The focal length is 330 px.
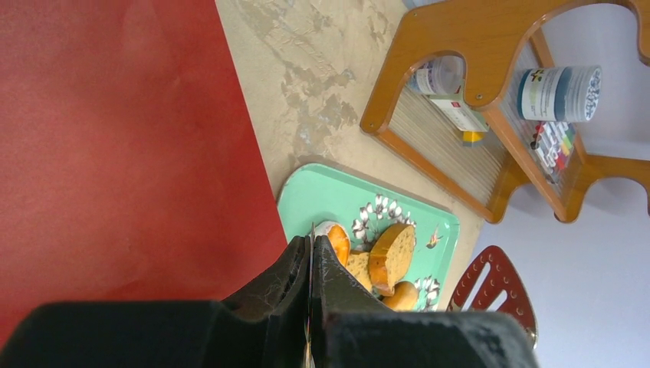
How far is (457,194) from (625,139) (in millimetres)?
324

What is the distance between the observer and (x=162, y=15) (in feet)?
0.717

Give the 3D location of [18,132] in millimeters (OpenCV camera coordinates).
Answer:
(-180, -32, 189)

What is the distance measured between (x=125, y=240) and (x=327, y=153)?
255 mm

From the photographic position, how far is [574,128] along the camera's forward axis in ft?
1.780

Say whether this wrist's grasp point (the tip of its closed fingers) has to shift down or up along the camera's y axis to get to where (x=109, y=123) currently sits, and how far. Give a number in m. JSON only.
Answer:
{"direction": "up", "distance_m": 0.066}

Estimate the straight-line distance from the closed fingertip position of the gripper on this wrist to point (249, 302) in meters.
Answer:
0.075

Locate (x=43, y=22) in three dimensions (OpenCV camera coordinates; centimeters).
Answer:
(-16.3, -9.4, 18.6)

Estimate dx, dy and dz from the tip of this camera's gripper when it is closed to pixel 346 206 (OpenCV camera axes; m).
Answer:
(0.030, 0.003, 0.314)

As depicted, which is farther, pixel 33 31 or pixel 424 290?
pixel 424 290

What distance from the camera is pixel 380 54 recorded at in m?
0.454

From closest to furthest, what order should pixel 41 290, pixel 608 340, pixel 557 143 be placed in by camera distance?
pixel 41 290 < pixel 557 143 < pixel 608 340

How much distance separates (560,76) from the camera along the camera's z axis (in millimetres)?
376

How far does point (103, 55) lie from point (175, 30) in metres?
0.048

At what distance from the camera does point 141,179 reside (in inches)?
9.13

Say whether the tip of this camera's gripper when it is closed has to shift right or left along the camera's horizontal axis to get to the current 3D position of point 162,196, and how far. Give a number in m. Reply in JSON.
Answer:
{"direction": "left", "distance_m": 0.116}

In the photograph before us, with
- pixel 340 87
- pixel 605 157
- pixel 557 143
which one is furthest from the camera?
pixel 605 157

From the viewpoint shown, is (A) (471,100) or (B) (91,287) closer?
(B) (91,287)

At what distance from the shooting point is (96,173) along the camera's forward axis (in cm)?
21.5

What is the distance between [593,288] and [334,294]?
0.762 metres

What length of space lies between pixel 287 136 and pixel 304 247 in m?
0.270

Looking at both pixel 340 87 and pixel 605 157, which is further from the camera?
pixel 605 157

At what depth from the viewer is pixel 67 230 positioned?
211 mm

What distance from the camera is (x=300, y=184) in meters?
0.404

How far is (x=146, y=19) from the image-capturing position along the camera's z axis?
214 mm

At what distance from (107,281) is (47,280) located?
1.31 inches

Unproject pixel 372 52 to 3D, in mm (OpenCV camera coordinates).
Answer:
(57, -182, 444)
